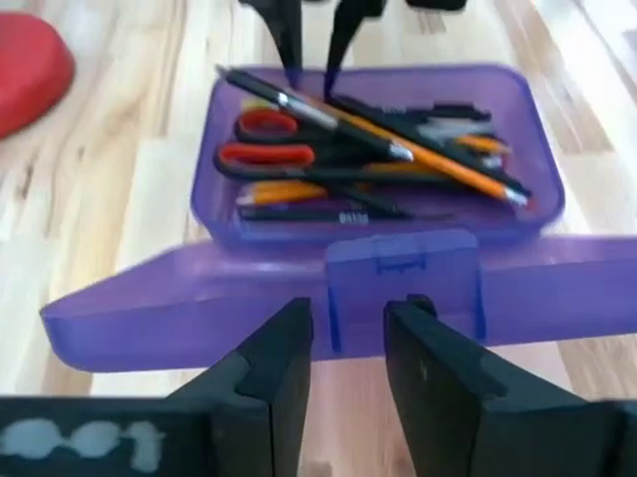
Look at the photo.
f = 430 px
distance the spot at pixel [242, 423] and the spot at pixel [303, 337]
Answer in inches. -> Estimated: 1.8 inches.
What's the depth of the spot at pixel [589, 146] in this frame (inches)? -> 12.5 inches, roughly.
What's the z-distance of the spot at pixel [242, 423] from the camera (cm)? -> I'd say 4.1 centimetres.
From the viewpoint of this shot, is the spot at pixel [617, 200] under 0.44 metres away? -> yes
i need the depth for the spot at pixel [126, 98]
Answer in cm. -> Around 35.8 centimetres.
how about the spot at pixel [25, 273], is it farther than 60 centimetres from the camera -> no
